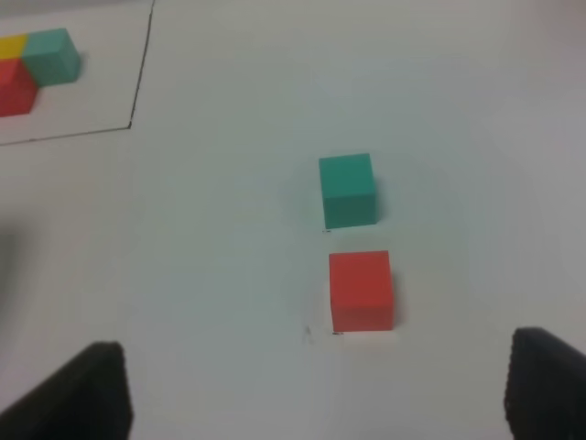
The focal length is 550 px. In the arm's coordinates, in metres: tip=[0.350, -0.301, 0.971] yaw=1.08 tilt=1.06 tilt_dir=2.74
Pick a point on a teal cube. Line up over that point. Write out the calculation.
Teal cube: at (349, 190)
Spot straight below the gripper: below the picture
Error right in the picture ≈ 0.008 m
Error up in the picture ≈ 0.212 m
Picture right, in the arm's axes = (cos(yaw), sin(yaw)) = (cos(1.08), sin(1.08)) = (0.471, 0.882)
Picture up, in the arm's axes = (-sin(yaw), cos(yaw)) = (-0.882, 0.471)
Move = error right · picture right + error up · picture up = 0.008 · (0.471, 0.882) + 0.212 · (-0.882, 0.471) = (-0.183, 0.107) m
Target = tip + move = (0.350, -0.301) + (-0.183, 0.107) = (0.167, -0.194) m
Length of the move = √((-0.183)² + 0.107²) = 0.212 m
Lined up already (within 0.02 m)? 0.212 ≥ 0.02, so no
